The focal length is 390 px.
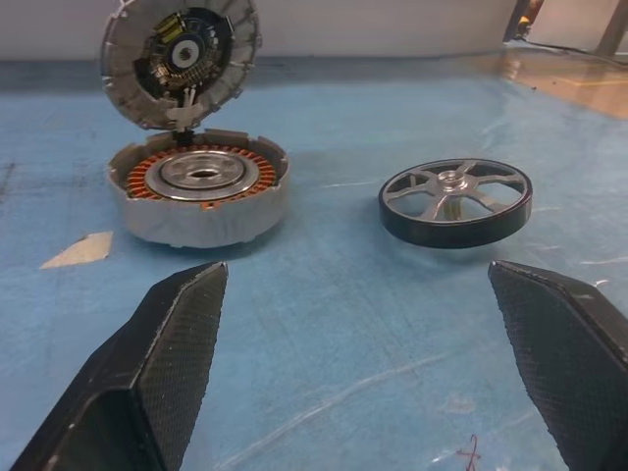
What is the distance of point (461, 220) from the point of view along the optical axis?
19.1 centimetres

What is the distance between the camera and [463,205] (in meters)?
0.213

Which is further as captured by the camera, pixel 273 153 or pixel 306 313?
pixel 273 153

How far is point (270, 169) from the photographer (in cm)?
22.1

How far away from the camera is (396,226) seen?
208 millimetres

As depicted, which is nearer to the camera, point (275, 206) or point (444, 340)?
point (444, 340)

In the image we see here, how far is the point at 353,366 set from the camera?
0.481 ft

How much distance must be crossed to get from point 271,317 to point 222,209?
0.174ft

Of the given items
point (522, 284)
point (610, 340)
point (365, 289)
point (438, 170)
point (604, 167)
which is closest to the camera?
point (610, 340)

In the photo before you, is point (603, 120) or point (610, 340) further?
point (603, 120)

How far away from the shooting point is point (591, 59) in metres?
0.793

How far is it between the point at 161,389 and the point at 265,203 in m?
0.129

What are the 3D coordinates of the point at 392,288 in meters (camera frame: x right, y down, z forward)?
(0.037, 0.024, 0.182)

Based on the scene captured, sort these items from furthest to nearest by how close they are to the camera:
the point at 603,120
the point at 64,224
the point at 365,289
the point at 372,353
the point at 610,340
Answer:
the point at 603,120 > the point at 64,224 > the point at 365,289 > the point at 372,353 > the point at 610,340

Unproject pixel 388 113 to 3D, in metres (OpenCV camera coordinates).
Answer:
(0.078, -0.130, 0.402)

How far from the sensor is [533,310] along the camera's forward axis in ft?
0.273

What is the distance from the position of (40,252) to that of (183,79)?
4.67 inches

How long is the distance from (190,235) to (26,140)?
0.696 ft

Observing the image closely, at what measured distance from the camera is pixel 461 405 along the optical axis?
135 millimetres

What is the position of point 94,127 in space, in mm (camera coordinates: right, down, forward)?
(-183, -93, 320)

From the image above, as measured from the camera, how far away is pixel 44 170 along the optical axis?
25.6 centimetres

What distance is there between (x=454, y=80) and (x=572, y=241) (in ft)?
1.301

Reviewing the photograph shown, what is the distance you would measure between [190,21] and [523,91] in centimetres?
48.5
